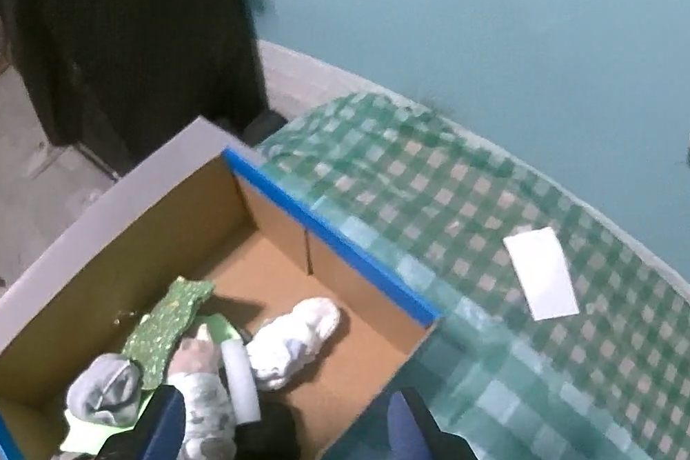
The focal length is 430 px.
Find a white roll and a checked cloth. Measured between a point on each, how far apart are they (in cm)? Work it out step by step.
White roll: at (240, 381), depth ~ 31.7 cm
Checked cloth: at (511, 394), depth ~ 33.8 cm
Difference across the image ~ 24.0 cm
Depth difference = 33.8 - 31.7 = 2.1 cm
Straight-line distance = sqrt(difference across the image**2 + depth difference**2) = sqrt(24.0**2 + 2.1**2) = 24.1 cm
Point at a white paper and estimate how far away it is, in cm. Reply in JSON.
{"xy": [542, 274], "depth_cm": 70.7}
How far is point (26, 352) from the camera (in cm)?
30.8
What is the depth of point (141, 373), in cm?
31.7
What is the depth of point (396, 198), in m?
0.823
